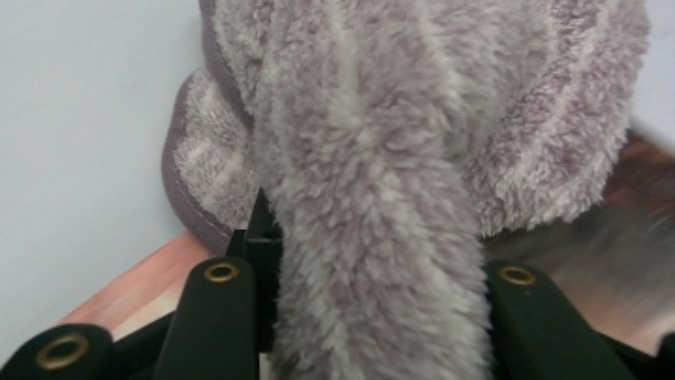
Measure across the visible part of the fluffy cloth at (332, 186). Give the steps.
Real size ≈ 11.2 cm
Edges: (168, 186), (600, 186)
Apparent size = 600 − 168 = 432 px
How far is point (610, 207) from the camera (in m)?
0.108
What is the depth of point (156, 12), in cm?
17.8
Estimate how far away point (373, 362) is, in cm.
6.1
